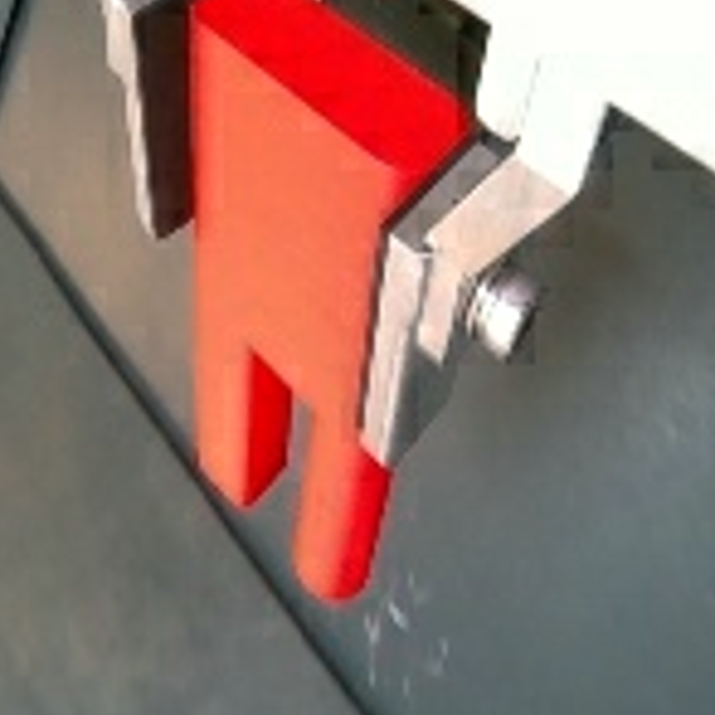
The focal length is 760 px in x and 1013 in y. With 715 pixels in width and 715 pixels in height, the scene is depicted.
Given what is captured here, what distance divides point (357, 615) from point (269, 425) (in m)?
0.220

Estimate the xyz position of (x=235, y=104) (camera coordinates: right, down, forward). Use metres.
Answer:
(-0.021, -0.033, 0.132)

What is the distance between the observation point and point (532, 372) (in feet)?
1.126

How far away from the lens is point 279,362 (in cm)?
15.7

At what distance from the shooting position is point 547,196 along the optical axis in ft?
0.345

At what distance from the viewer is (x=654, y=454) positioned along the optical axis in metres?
0.324

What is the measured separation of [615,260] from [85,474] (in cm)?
28.0

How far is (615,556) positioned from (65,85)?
366 mm

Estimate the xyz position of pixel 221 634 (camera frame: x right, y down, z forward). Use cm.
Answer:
(-7.1, 10.8, 38.2)

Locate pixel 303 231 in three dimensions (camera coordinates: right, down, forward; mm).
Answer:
(-10, -16, 135)

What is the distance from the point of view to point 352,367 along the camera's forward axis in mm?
143

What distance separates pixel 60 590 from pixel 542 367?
256mm

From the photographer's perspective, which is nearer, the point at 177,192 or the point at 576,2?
the point at 576,2

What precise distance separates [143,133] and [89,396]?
1.041 ft

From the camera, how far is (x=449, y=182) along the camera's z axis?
0.114 m

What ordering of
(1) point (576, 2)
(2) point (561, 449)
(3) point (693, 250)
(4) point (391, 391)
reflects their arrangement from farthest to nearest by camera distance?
1. (2) point (561, 449)
2. (3) point (693, 250)
3. (4) point (391, 391)
4. (1) point (576, 2)

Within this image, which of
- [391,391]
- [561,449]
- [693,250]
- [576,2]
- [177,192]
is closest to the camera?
[576,2]

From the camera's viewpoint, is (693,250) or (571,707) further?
(571,707)

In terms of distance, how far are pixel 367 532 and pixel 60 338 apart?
0.327 metres

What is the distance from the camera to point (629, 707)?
33.0 cm

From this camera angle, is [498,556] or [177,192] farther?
[498,556]

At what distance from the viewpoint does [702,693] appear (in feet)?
1.044

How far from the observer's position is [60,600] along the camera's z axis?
1.252ft
